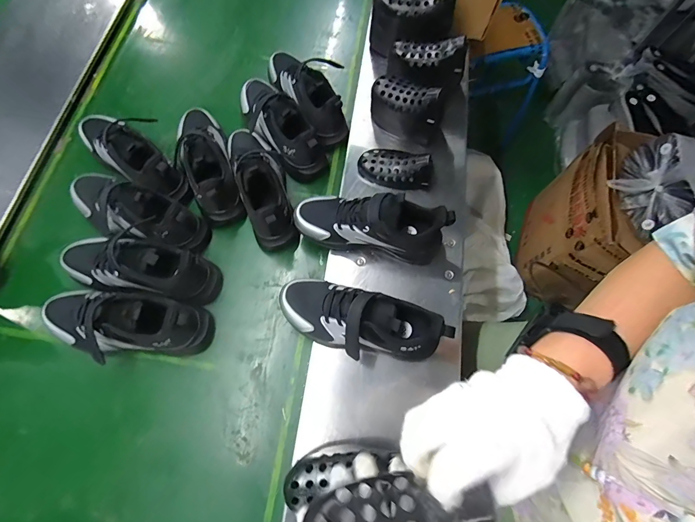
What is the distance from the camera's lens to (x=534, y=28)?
1.129 metres

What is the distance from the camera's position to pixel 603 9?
58.09 inches

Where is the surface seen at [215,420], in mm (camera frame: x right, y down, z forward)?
(-203, 245, 532)

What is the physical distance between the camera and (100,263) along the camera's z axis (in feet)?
1.775

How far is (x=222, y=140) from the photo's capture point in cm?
65.0

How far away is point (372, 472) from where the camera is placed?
0.319 metres

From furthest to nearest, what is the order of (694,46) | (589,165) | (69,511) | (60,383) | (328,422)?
1. (694,46)
2. (589,165)
3. (328,422)
4. (60,383)
5. (69,511)

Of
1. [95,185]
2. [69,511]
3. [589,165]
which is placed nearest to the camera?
[69,511]

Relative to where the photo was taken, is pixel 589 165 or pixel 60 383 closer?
pixel 60 383

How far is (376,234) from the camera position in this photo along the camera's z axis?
53.2cm

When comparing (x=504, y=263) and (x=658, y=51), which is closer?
(x=504, y=263)

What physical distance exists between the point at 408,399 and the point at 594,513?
19.81 inches

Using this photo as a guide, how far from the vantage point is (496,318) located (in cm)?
114.5

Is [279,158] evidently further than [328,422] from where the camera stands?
No

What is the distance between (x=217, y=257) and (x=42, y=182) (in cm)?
34.9

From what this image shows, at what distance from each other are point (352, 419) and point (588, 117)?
4.383ft

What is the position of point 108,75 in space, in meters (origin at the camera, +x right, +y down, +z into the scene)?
(-0.519, -0.403, 0.753)

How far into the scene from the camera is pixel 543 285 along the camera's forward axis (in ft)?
3.994

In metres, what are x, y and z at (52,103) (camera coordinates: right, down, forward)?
(-0.712, -0.380, 0.836)

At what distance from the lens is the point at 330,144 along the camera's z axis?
68.7 cm

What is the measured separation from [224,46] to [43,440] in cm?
85.2

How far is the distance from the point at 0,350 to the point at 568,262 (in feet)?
4.348

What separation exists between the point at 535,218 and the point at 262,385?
1.149m
